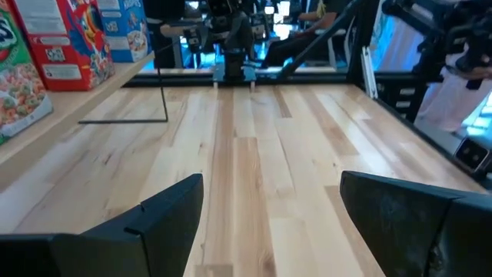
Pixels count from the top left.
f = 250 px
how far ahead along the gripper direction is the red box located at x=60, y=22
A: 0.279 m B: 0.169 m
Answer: B: 0.169 m
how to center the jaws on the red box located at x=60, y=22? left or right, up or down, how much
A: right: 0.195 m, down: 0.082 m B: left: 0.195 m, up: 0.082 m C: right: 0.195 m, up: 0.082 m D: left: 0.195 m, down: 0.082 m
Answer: B: left: 0.195 m, up: 0.082 m
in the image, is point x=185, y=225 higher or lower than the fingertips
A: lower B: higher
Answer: A: lower
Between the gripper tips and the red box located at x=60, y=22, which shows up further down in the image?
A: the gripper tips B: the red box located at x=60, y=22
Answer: A: the gripper tips
